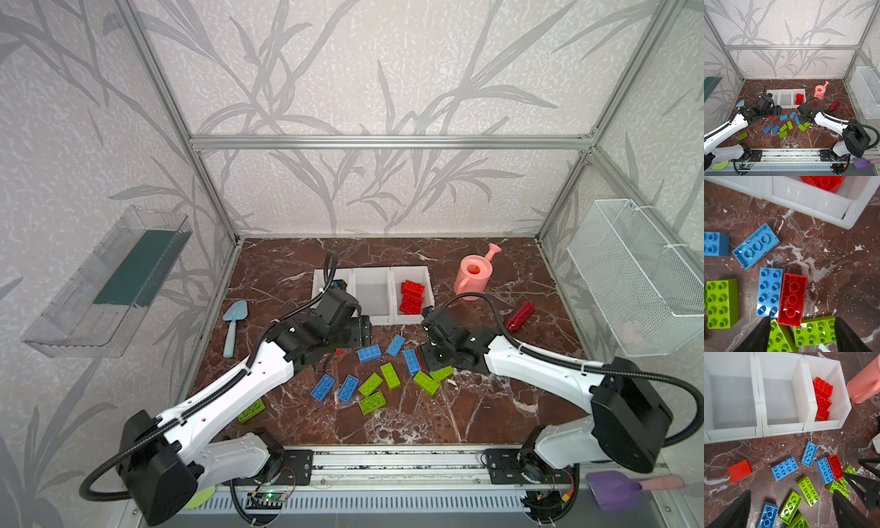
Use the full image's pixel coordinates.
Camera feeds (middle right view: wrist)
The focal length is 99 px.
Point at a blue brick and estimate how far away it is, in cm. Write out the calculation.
Position in the image: (769, 292)
Edges: (758, 291), (780, 293)
Apparent span = sqrt((780 - 758)^2 + (293 - 291)^2) = 22 px
Real span ≈ 3.2 cm
Depth = focal length * real span / apparent span = 99 * 3.2 / 22 = 14.4 cm
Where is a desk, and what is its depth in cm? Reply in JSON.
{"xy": [877, 267], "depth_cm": 15.2}
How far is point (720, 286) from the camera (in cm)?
14.0
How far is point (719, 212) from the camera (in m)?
0.16
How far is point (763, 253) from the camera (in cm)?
14.4
